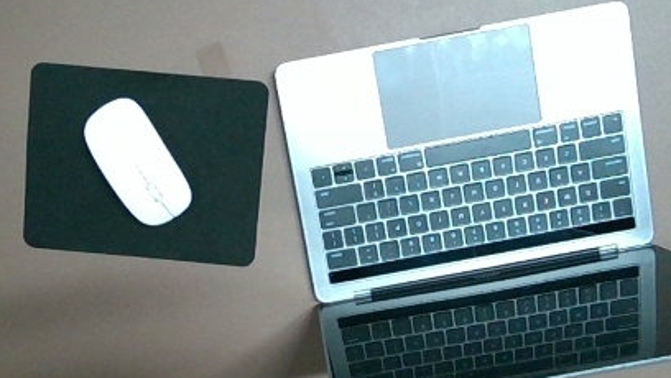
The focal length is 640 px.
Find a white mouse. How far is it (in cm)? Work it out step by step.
Pixel: (130, 153)
Edge pixels: (102, 108), (171, 220)
Apparent size = √((171 − 102)² + (220 − 108)²) = 132 px
Actual size ≈ 11.1 cm
Depth = focal length × actual size / apparent size = 640 × 11.1 / 132 = 53.8 cm
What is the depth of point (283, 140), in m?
0.55
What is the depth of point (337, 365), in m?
0.44
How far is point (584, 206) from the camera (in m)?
0.55
